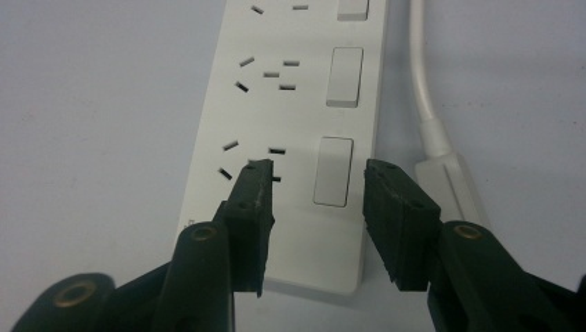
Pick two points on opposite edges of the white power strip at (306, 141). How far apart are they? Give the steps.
Physical span ≈ 8.3 cm
Endpoints: (199, 130), (373, 148)
Span in pixels = √((373 - 199)² + (148 - 130)²) = 175 px
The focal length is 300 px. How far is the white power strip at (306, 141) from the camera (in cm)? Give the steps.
Distance = focal length × physical span / span in pixels = 300 × 8.3 / 175 = 14.2 cm
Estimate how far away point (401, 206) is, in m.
0.074
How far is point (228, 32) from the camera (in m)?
0.158
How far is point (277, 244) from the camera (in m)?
0.128
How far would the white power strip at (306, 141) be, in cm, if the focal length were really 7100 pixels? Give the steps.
Distance = focal length × physical span / span in pixels = 7100 × 8.3 / 175 = 336.7 cm
